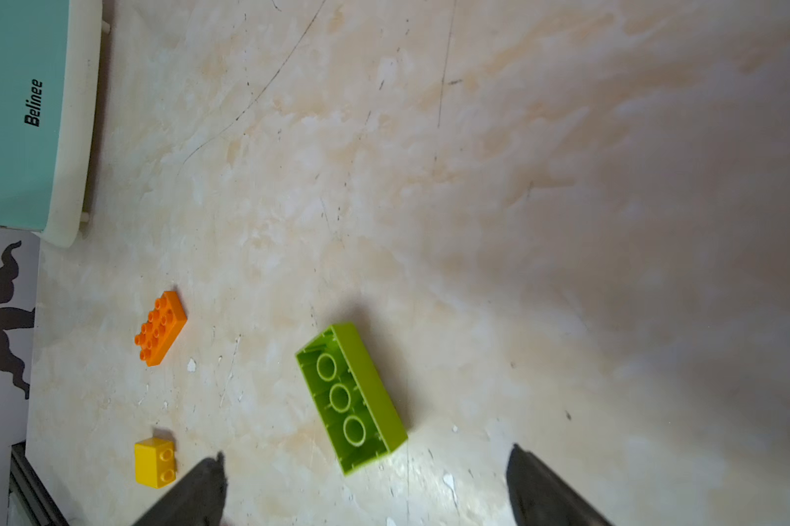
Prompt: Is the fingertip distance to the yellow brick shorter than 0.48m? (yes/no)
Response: yes

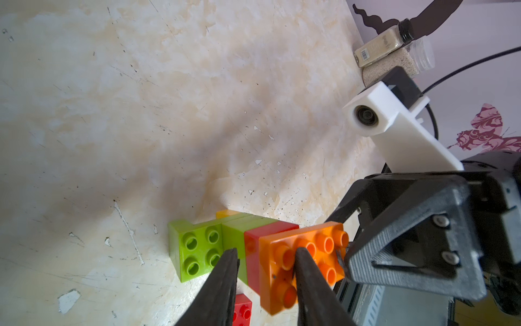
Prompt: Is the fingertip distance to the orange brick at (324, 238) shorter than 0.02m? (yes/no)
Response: no

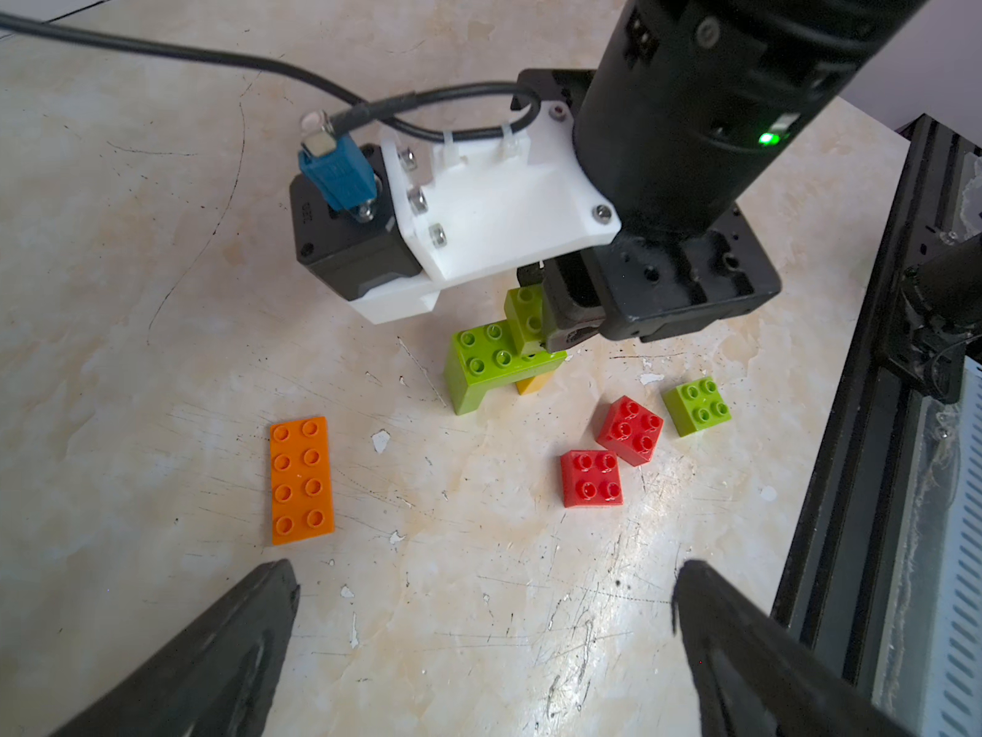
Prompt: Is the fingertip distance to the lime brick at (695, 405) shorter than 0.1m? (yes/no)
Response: no

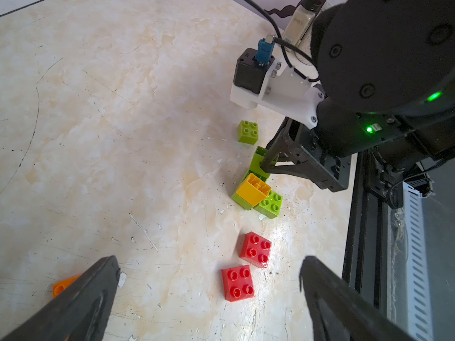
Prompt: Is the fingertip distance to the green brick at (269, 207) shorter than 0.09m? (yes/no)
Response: no

